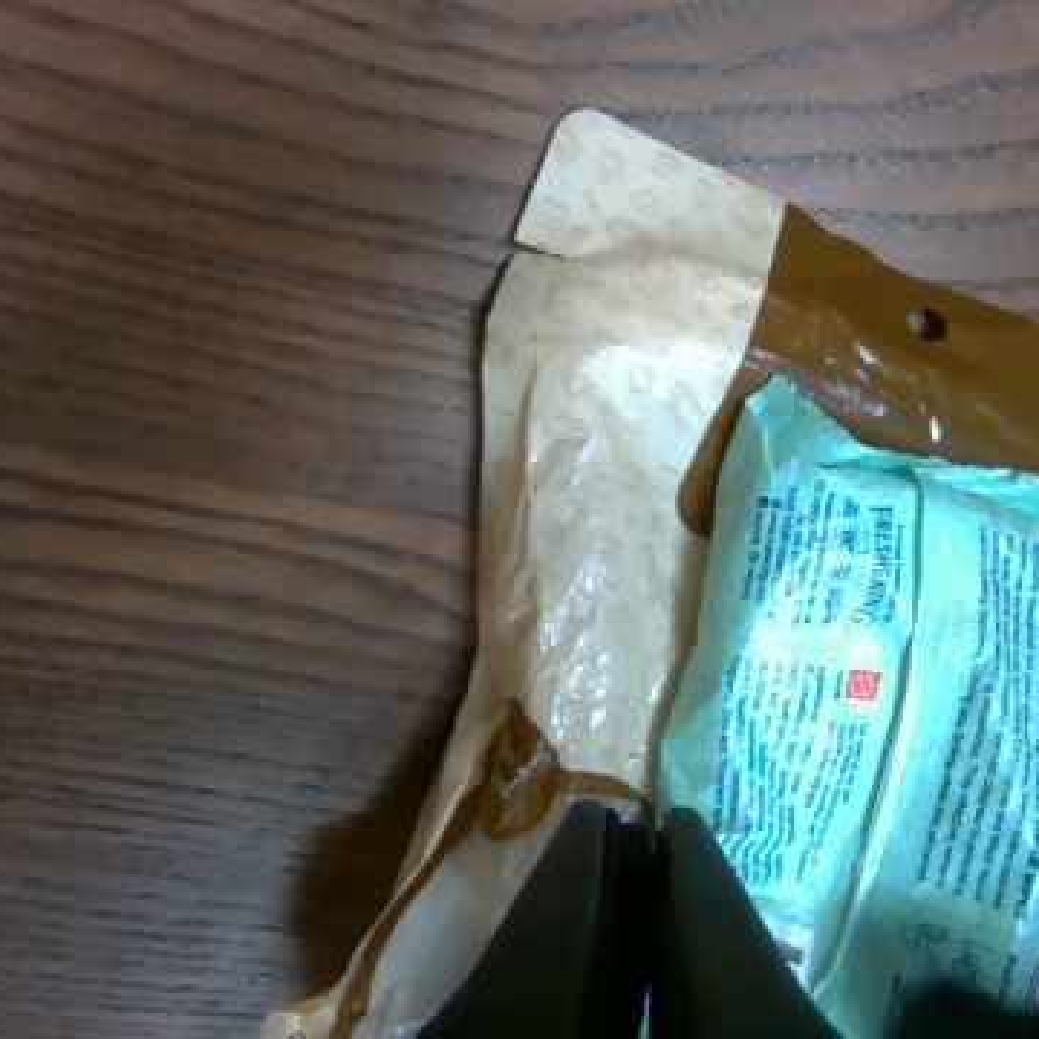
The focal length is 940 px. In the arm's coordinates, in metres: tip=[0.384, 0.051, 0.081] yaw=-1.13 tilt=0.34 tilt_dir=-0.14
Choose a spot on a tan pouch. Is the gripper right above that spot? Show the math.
Tan pouch: at (696, 292)
Spot straight below the gripper: (555, 671)
Error right in the picture ≈ 0.026 m
Error up in the picture ≈ 0.061 m
Picture right, in the arm's axes = (cos(yaw), sin(yaw)) = (cos(-1.13), sin(-1.13)) = (0.427, -0.904)
Picture up, in the arm's axes = (-sin(yaw), cos(yaw)) = (0.904, 0.427)
Move = error right × picture right + error up × picture up = 0.026 × (0.427, -0.904) + 0.061 × (0.904, 0.427) = (0.066, 0.003) m
New position = tip + move = (0.384, 0.051) + (0.066, 0.003) = (0.450, 0.054) m
Length of the move = √(0.066² + 0.003²) = 0.066 m
Lined up (within 0.02 m)? 0.066 ≥ 0.02, so no
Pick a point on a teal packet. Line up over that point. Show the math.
Teal packet: at (890, 734)
Spot straight below the gripper: (555, 671)
Error right in the picture ≈ 0.054 m
Error up in the picture ≈ -0.011 m
Picture right, in the arm's axes = (cos(yaw), sin(yaw)) = (cos(-1.13), sin(-1.13)) = (0.427, -0.904)
Picture up, in the arm's axes = (-sin(yaw), cos(yaw)) = (0.904, 0.427)
Move = error right × picture right + error up × picture up = 0.054 × (0.427, -0.904) + (-0.011) × (0.904, 0.427) = (0.013, -0.054) m
New position = tip + move = (0.384, 0.051) + (0.013, -0.054) = (0.397, -0.003) m
Length of the move = √(0.013² + (-0.054)²) = 0.056 m
Lined up before moving (within 0.02 m)? 0.056 ≥ 0.02, so no
